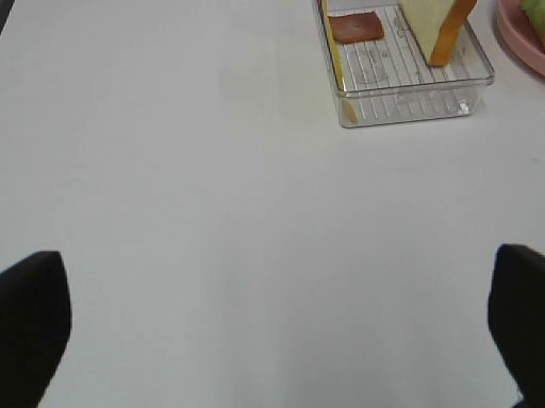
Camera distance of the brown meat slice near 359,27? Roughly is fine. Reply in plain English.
The brown meat slice near 359,27 is at a depth of 22in.

